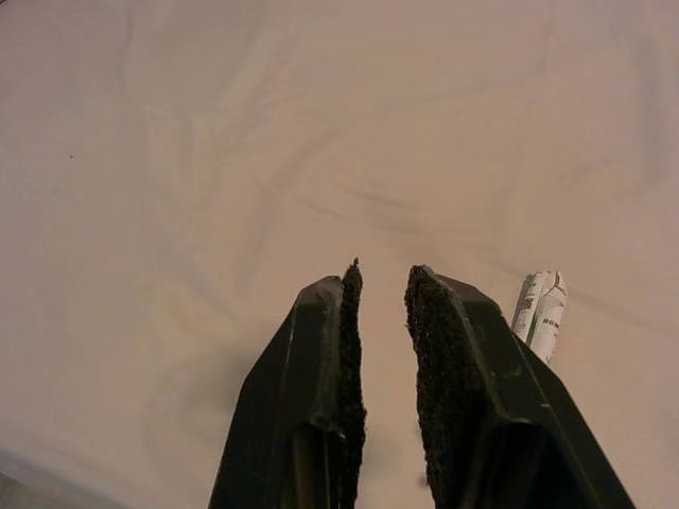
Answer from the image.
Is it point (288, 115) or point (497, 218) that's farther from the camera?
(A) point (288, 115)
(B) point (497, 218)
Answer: A
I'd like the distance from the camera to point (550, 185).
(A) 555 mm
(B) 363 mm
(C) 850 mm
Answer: B
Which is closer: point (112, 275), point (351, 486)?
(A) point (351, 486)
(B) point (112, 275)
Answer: A
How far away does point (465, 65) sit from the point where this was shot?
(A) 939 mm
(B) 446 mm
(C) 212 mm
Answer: B
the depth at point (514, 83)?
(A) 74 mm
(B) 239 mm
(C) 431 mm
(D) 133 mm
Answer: C
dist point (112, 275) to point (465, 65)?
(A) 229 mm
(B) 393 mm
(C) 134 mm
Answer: B
